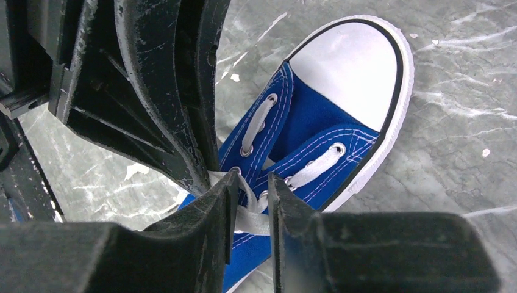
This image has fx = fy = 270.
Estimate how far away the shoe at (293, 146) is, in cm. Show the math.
Actual size: about 8.3 cm
Endpoints: (247, 113), (355, 192)
Size in the image = sqrt((355 - 247)^2 + (192 - 113)^2) = 134 px
Depth = focal length * actual size / size in the image = 270 * 8.3 / 134 = 16.7 cm
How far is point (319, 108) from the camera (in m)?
0.149
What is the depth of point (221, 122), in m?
0.222
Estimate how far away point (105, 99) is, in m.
0.119
